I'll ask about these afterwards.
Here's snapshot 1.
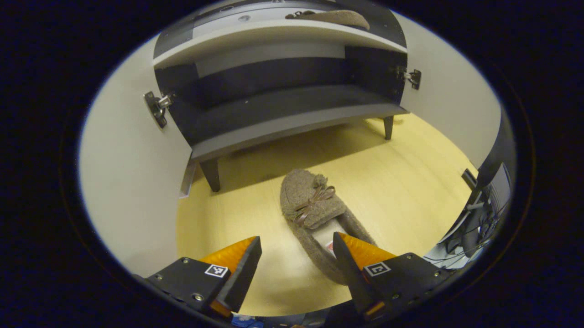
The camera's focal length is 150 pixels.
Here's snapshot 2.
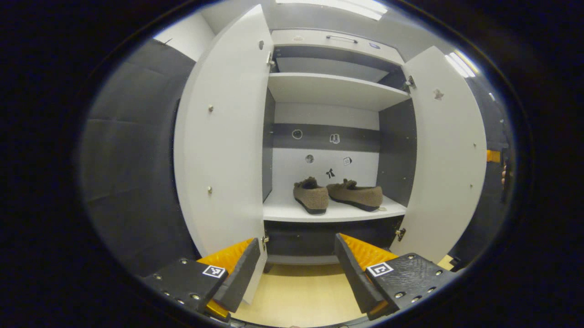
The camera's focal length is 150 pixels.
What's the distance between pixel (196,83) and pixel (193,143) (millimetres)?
68
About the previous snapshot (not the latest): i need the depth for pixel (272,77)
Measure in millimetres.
335
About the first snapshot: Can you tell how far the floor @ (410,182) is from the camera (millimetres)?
246
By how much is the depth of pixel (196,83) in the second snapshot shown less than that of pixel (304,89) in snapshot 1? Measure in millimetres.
255
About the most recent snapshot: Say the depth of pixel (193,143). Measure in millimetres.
113
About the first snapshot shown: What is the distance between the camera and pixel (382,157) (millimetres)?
306
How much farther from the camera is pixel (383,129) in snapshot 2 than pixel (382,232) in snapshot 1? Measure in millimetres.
395
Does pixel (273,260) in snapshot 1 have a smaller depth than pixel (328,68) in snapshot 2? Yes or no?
yes
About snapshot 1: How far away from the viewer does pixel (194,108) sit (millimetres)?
268
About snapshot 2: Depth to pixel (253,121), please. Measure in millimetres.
292
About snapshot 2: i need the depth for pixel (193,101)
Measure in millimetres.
101
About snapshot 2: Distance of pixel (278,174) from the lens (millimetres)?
661
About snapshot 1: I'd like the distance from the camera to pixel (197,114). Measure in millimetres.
282
